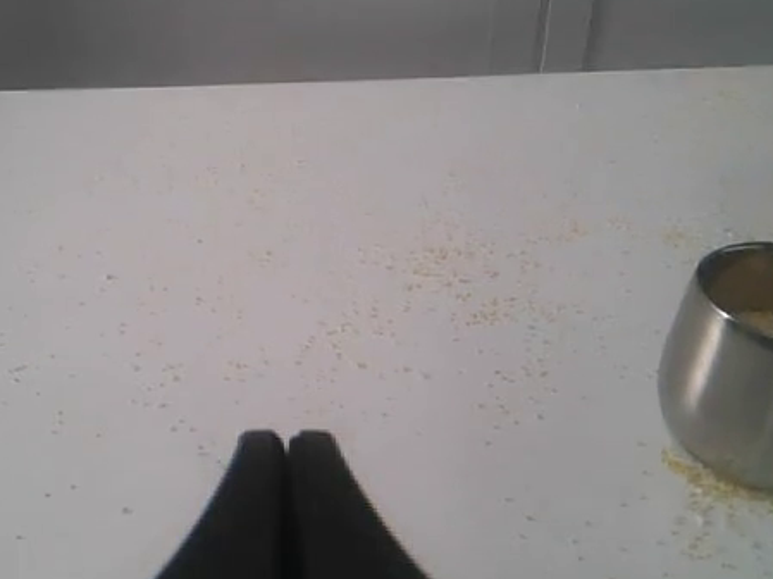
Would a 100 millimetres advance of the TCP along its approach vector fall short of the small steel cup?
yes
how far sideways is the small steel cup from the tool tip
166 millimetres right
